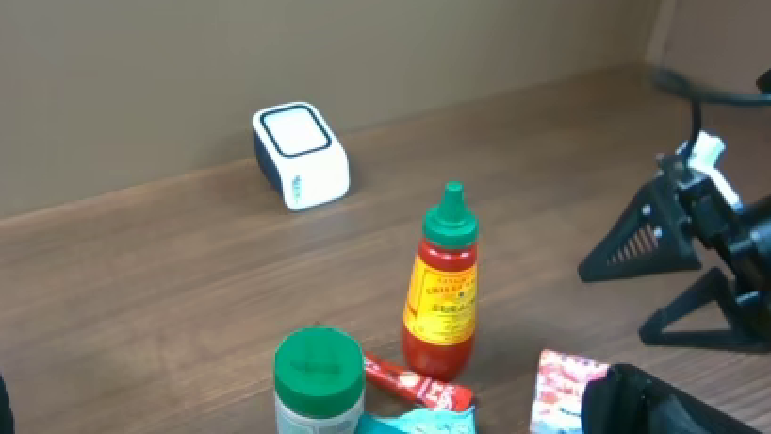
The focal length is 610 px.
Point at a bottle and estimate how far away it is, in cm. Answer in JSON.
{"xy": [442, 299], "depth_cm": 47.2}
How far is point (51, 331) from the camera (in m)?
0.58
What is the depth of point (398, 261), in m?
0.65
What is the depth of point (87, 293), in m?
0.62
